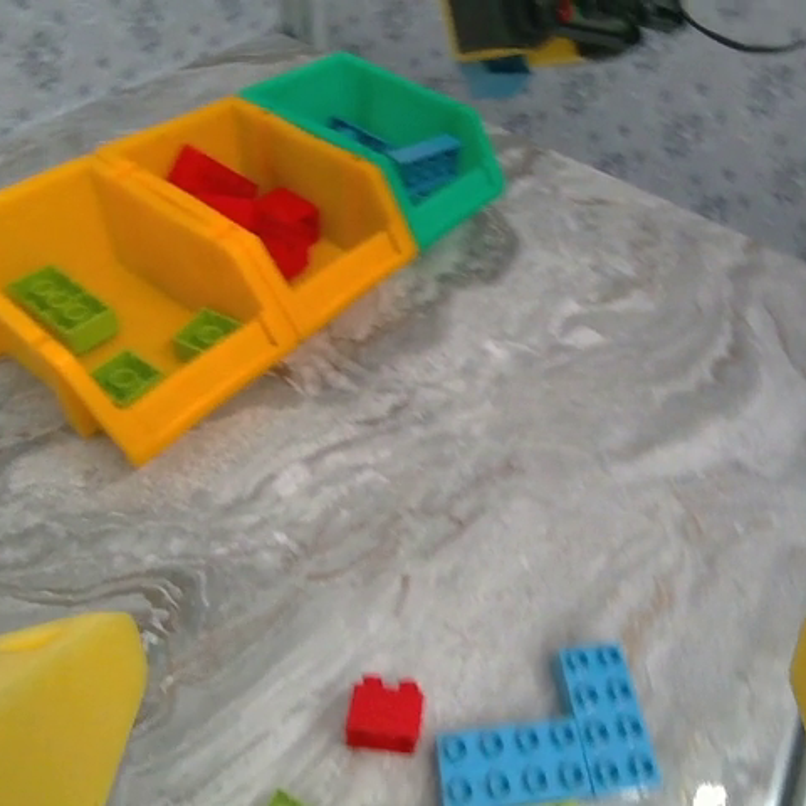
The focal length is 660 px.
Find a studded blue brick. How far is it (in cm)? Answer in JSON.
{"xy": [533, 763], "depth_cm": 28.1}
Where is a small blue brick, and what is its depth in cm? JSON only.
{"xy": [591, 672], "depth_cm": 31.0}
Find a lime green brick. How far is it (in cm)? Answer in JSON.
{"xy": [69, 311], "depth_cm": 40.5}
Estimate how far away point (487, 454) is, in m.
0.406
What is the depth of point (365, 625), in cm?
32.8
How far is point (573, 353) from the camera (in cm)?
47.3
